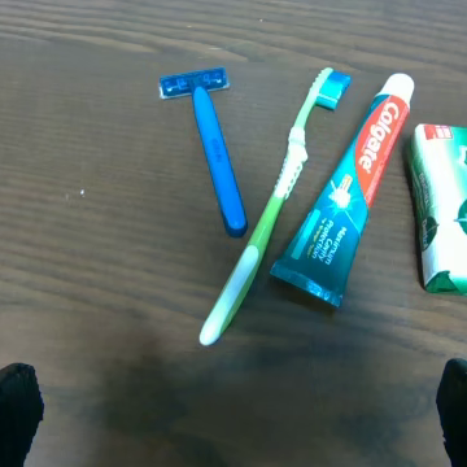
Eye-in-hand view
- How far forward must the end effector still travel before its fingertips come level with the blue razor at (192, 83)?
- 0.197m.
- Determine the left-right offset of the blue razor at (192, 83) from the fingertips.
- 0.021m to the left.
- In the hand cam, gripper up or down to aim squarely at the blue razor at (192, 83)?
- Up.
